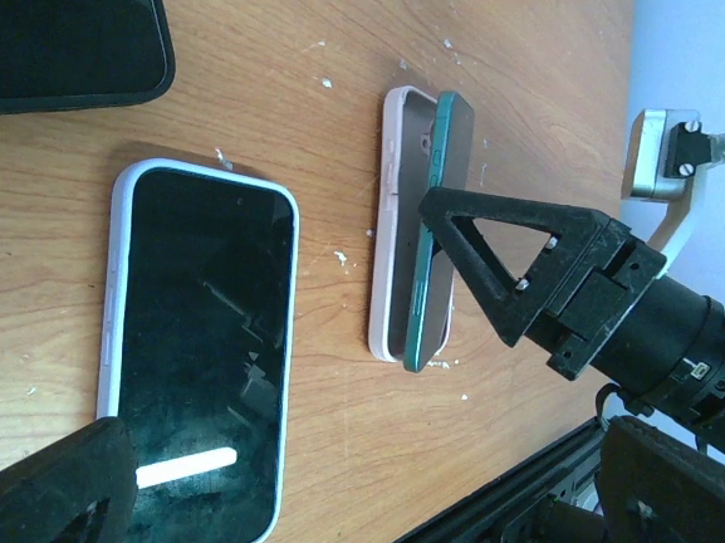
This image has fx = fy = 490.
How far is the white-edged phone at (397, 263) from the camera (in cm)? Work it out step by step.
Actual span ≈ 14.8 cm
Edges: (390, 361), (411, 85)
Span in the image = √((411 − 390)² + (361 − 85)²) = 277 px
Depth = focal length × actual span ÷ span in the image = 490 × 14.8 ÷ 277 = 26.2 cm
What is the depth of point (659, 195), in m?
0.223
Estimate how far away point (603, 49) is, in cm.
59.0
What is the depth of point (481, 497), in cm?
39.4
